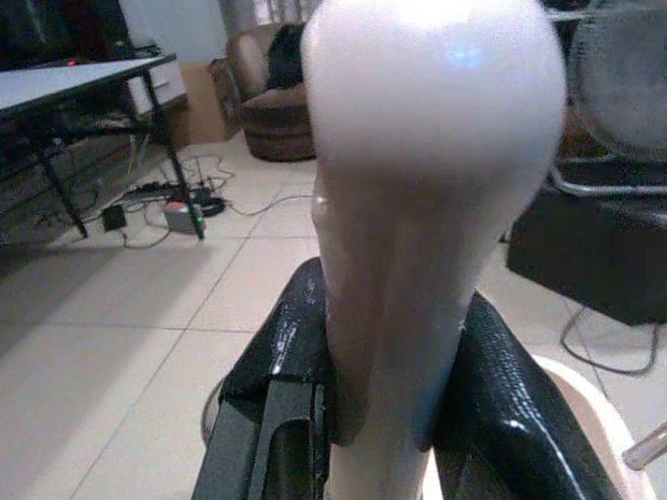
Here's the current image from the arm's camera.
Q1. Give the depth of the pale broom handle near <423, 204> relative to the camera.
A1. It's about 2.3 in away.

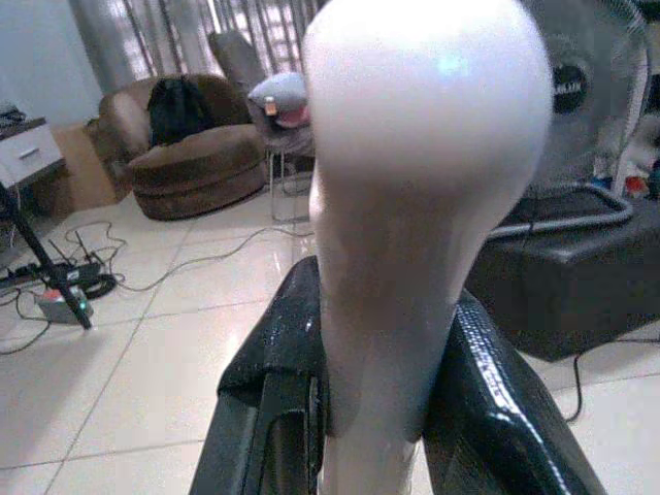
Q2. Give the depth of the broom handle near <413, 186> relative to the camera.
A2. It's about 2.4 in away.

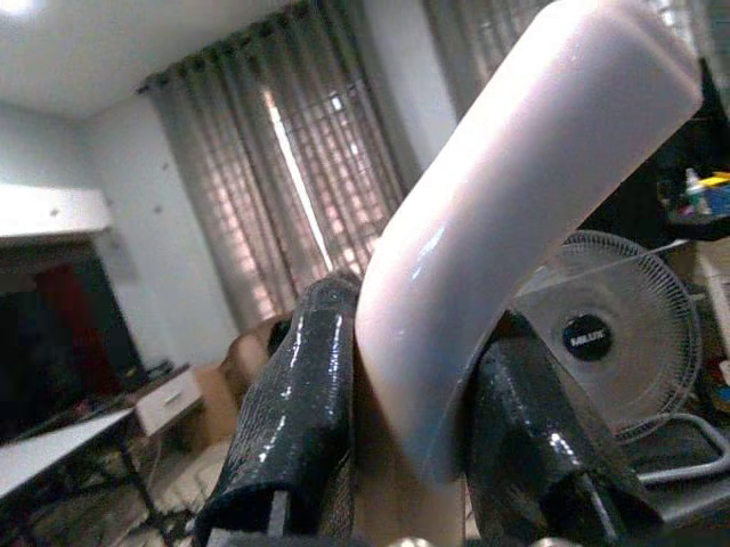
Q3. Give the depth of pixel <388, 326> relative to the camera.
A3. It's about 2.7 in away.

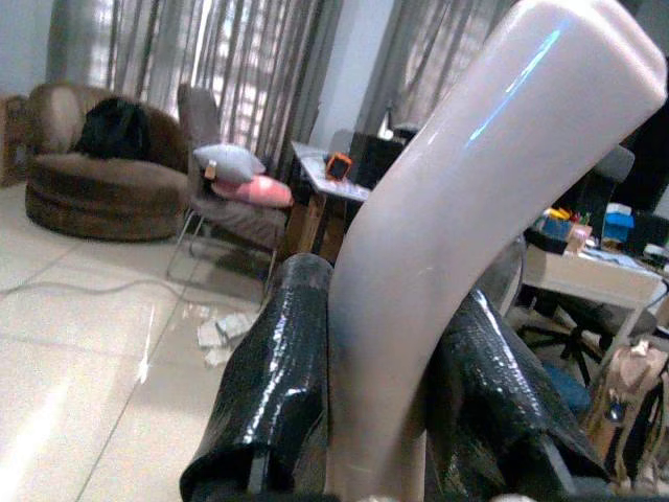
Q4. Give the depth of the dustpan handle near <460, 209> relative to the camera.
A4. It's about 2.4 in away.

